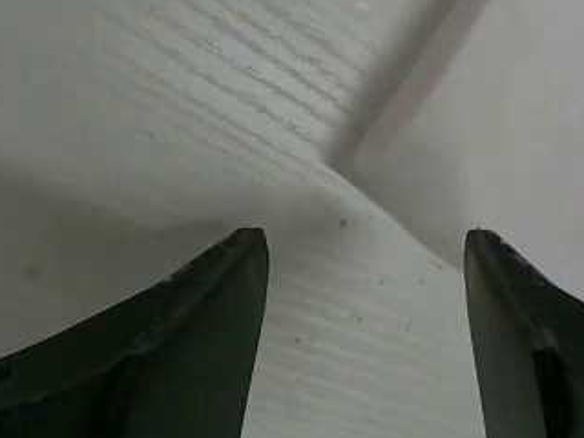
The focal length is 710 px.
Q: How far from the camera would you say the point at (535, 110) is, in mm?
A: 189 mm
Q: How far from the camera would you say the point at (119, 391) is, in mm?
A: 78 mm
Q: How far from the camera would you say the point at (577, 128) is, in mm?
A: 196 mm
Q: How far from the camera would you say the point at (309, 199) is, in mm?
A: 167 mm
Q: How far from the camera would you say the point at (369, 312) is, in mm?
A: 180 mm
Q: How far from the camera would you say the point at (358, 265) is, in mm?
A: 176 mm
Q: The point at (521, 426) — depth, in mm?
A: 89 mm
Q: I want to know how far the point at (119, 391) is from the point at (535, 110). Use mm.
A: 147 mm
